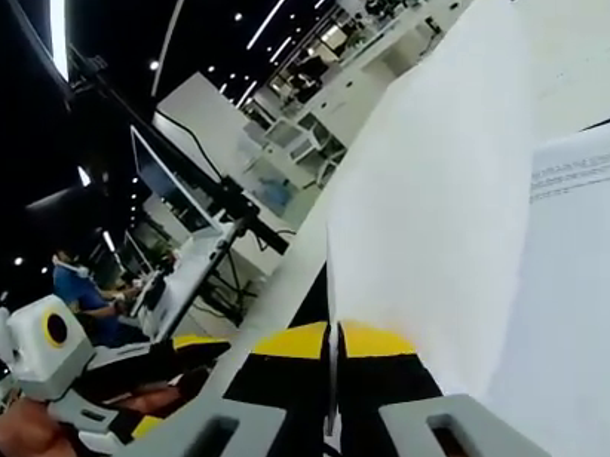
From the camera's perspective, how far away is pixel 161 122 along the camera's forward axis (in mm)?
4275

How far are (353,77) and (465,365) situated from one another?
260.1cm

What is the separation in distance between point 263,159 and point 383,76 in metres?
2.110

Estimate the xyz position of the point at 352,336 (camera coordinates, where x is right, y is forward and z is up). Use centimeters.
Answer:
(1.5, 10.1, -3.7)

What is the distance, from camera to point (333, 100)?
2.611 metres

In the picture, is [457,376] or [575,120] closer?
[457,376]

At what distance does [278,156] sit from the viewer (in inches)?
140.86

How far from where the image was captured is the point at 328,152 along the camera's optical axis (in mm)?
3390

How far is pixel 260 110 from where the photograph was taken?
17.303 ft

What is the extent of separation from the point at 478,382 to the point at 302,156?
333.9cm

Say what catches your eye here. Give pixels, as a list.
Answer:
- sheet (434, 198)

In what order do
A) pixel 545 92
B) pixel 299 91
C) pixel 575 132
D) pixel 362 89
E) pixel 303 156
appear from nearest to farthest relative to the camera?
pixel 575 132 → pixel 545 92 → pixel 362 89 → pixel 303 156 → pixel 299 91

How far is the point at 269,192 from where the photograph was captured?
4.093 meters

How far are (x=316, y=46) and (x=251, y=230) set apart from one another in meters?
5.422

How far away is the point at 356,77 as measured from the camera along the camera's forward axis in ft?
7.710

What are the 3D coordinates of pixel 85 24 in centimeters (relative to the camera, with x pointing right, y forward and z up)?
(-224.3, 202.6, 189.0)

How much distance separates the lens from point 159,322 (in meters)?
0.543

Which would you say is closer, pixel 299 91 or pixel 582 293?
pixel 582 293
